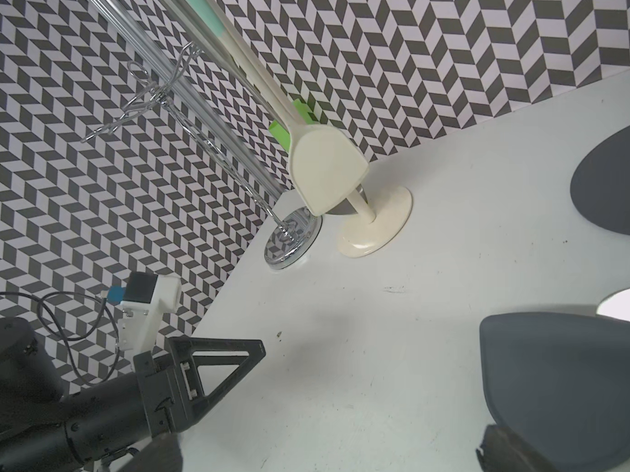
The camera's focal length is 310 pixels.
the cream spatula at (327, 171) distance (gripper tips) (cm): 37.2
